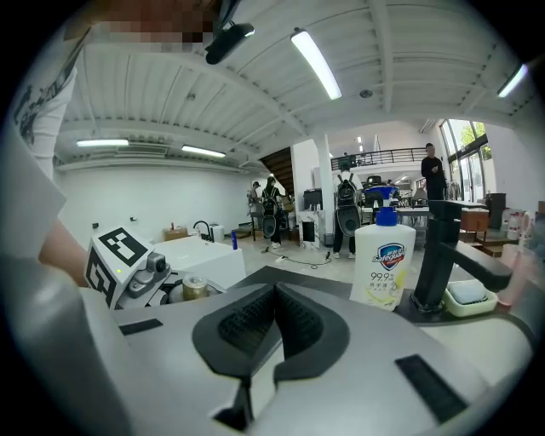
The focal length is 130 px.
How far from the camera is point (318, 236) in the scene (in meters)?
2.635

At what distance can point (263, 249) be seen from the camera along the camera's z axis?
3.124 meters

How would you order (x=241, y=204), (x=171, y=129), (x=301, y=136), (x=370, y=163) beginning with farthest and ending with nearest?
(x=370, y=163) → (x=241, y=204) → (x=301, y=136) → (x=171, y=129)

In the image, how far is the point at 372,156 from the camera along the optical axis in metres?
6.443

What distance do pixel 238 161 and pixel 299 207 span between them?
297.3 cm

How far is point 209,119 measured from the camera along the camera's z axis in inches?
86.97

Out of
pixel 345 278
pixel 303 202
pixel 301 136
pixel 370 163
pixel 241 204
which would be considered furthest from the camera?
pixel 370 163

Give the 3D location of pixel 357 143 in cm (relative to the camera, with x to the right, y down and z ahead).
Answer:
(444.1, -412.9, 569.4)

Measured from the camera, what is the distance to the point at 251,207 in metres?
4.606

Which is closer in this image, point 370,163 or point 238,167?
point 238,167

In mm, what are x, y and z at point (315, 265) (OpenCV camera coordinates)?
(679, 775, 2058)

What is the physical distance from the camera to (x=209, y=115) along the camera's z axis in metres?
2.078

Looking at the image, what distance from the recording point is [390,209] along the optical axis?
0.490ft

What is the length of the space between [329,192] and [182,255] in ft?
9.732

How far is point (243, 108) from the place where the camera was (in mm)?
2093

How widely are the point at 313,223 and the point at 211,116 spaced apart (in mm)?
3184

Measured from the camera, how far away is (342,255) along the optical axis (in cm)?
228.1

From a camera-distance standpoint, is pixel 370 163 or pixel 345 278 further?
pixel 370 163

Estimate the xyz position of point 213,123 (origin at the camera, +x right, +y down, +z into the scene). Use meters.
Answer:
(-1.426, -2.201, 2.391)

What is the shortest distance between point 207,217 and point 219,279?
3865mm

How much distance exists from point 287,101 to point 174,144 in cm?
304.1

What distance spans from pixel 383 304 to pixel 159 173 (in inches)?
196.37

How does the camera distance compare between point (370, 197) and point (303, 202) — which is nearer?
point (370, 197)
